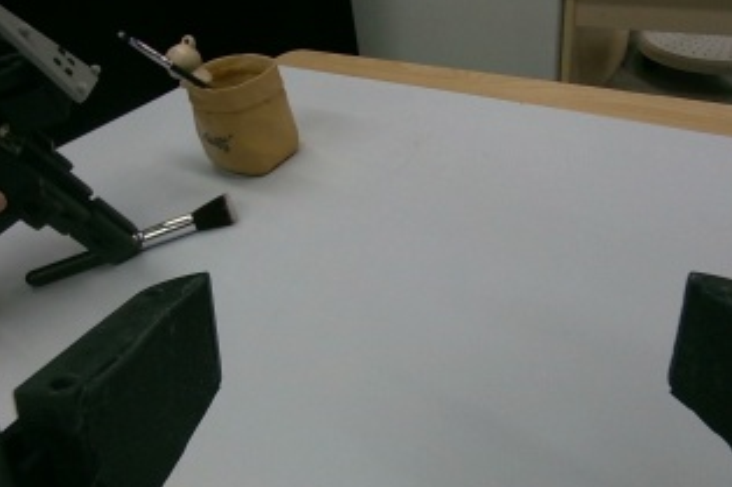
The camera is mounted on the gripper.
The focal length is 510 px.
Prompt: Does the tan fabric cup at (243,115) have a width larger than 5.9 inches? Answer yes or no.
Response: no

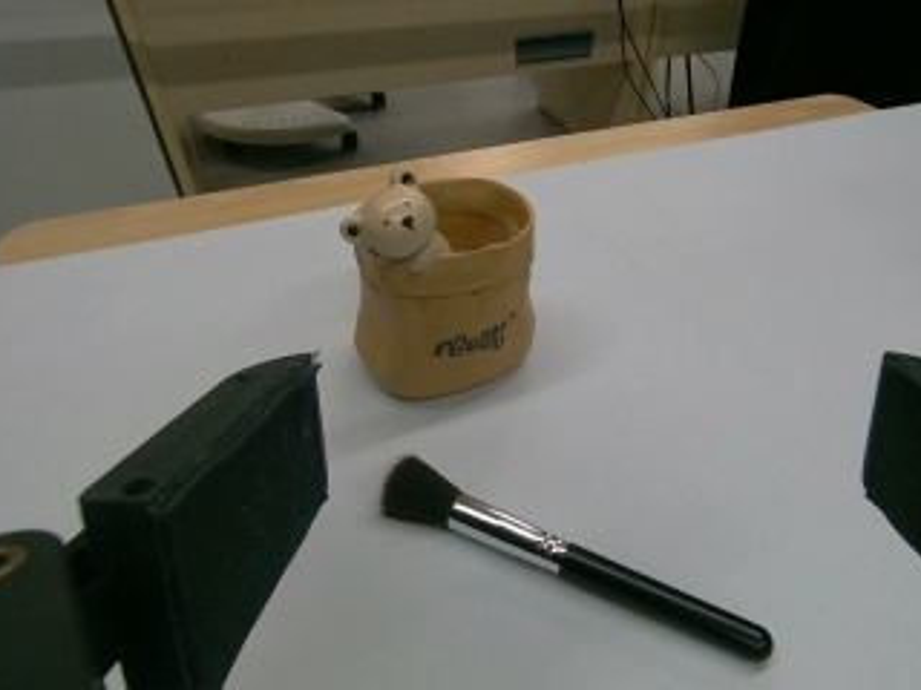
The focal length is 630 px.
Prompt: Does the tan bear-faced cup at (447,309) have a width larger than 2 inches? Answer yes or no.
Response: yes

